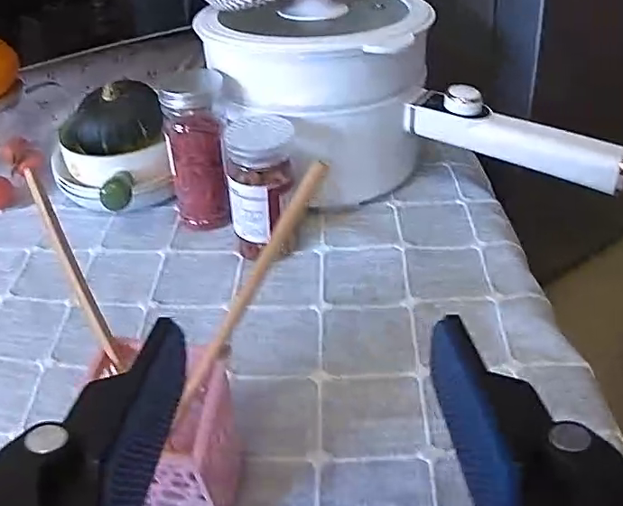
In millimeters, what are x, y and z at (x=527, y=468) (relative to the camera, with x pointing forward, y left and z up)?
(74, -32, -33)

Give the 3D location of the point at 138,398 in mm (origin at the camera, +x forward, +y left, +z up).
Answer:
(90, 29, -25)

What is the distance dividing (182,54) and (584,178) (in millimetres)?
539

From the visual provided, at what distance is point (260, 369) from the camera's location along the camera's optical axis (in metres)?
0.416

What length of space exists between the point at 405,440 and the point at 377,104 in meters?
0.292

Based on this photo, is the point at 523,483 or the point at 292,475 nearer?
the point at 523,483

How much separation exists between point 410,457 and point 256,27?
392mm

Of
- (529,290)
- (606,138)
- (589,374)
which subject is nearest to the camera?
(589,374)

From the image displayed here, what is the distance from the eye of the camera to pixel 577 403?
0.366 metres

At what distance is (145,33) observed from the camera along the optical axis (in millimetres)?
662

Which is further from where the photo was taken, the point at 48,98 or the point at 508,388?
the point at 48,98

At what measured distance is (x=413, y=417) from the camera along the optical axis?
37.5cm

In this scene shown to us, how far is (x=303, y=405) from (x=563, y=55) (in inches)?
19.48

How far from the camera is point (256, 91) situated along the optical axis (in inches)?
18.68

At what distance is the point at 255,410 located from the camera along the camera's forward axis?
0.387m

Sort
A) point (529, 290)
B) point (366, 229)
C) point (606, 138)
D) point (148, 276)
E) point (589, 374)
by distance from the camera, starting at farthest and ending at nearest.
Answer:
point (606, 138) → point (366, 229) → point (148, 276) → point (529, 290) → point (589, 374)

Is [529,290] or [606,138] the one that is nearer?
[529,290]

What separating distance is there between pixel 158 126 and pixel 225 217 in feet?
0.423

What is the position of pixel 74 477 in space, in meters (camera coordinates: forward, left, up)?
(0.072, 0.034, -0.034)

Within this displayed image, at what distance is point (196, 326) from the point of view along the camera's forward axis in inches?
17.72

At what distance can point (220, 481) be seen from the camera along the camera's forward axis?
29.5 cm

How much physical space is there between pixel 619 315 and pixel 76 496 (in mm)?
954

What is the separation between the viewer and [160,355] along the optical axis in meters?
0.104
